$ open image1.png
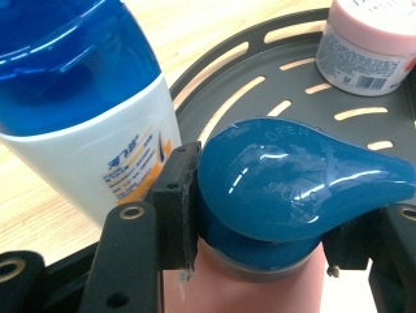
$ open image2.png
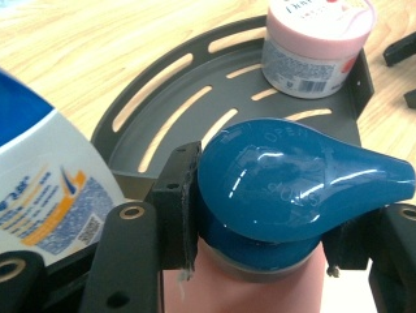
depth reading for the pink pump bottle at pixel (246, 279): 8.9 centimetres
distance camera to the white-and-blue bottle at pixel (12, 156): 9.4 centimetres
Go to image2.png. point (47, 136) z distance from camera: 10.6 centimetres
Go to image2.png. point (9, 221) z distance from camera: 10.3 centimetres
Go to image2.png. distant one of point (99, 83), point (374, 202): point (99, 83)
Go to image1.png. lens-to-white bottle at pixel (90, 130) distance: 8.0 centimetres
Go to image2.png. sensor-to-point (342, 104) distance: 27.5 centimetres
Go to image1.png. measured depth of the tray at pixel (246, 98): 27.2 centimetres
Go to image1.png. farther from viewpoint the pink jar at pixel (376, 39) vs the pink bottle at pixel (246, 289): the pink jar
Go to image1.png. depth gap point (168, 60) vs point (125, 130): 21.5 centimetres
